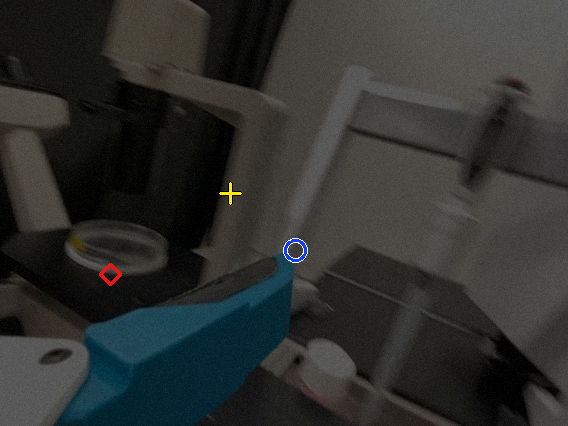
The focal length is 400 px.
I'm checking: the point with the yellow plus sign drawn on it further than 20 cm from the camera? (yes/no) Yes.
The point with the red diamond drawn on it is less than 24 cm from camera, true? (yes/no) No.
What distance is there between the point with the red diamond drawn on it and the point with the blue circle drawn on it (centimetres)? Approx. 18.5 cm.
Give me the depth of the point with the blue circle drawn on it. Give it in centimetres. Approx. 40.2 cm.
